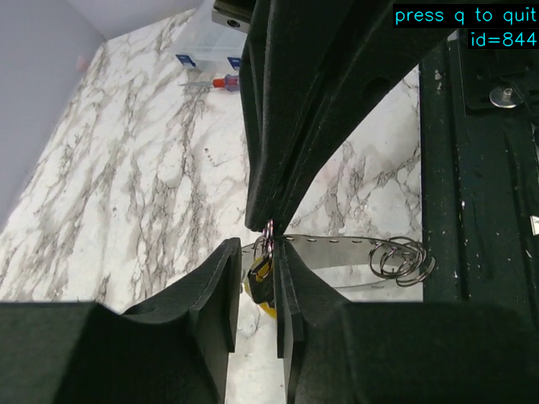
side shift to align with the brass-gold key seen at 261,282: Right by 0.2cm
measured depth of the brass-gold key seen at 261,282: 14.2cm
